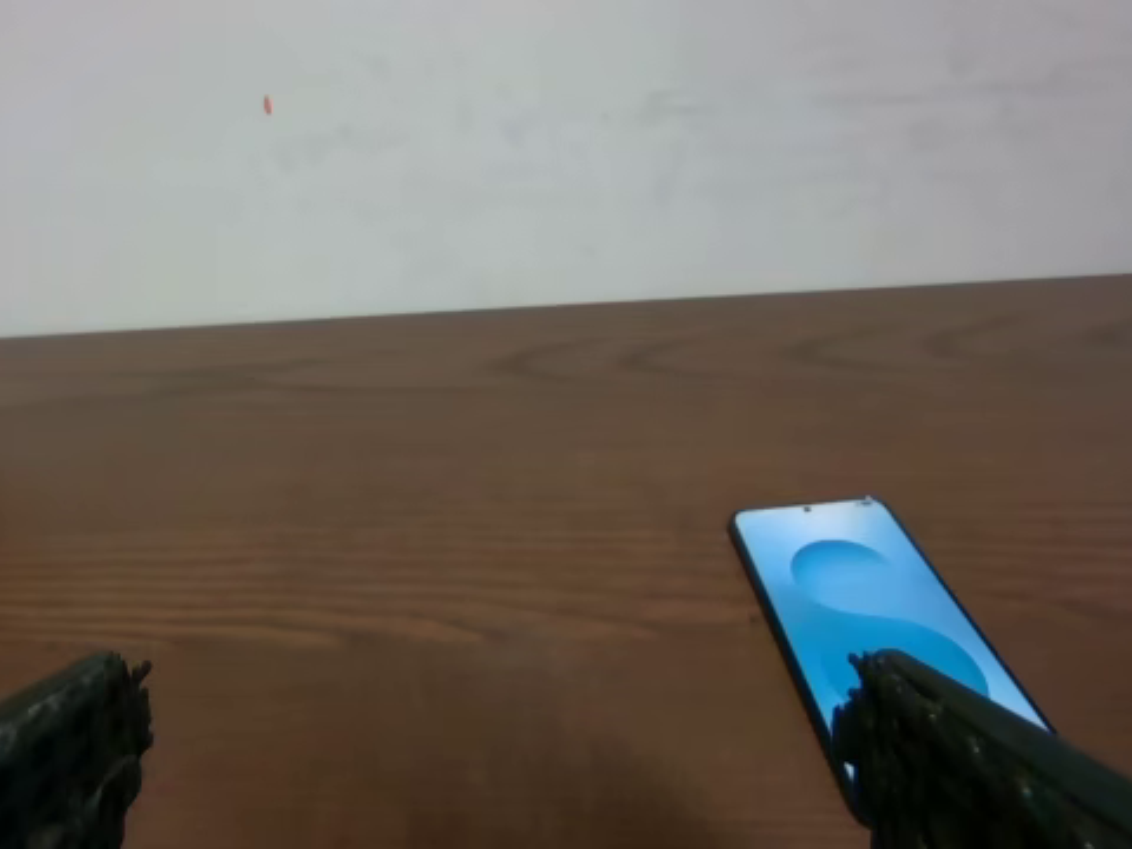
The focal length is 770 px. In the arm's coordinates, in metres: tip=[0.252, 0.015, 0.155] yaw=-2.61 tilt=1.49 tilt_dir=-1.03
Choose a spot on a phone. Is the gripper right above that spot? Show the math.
Phone: at (854, 597)
Going straight down, the gripper lands: below the image
Error right in the image ≈ 0.140 m
Error up in the image ≈ 0.167 m
Image right, in the arm's axes = (cos(yaw), sin(yaw)) = (cos(-2.61), sin(-2.61)) = (-0.862, -0.507)
Image up, in the arm's axes = (-sin(yaw), cos(yaw)) = (0.507, -0.862)
Move = error right · image right + error up · image up = 0.140 · (-0.862, -0.507) + 0.167 · (0.507, -0.862) = (-0.036, -0.215) m
New position = tip + move = (0.252, 0.015) + (-0.036, -0.215) = (0.216, -0.200) m
Distance to move = √((-0.036)² + (-0.215)²) = 0.218 m
Lined up (within 0.02 m)? 0.218 ≥ 0.02, so no
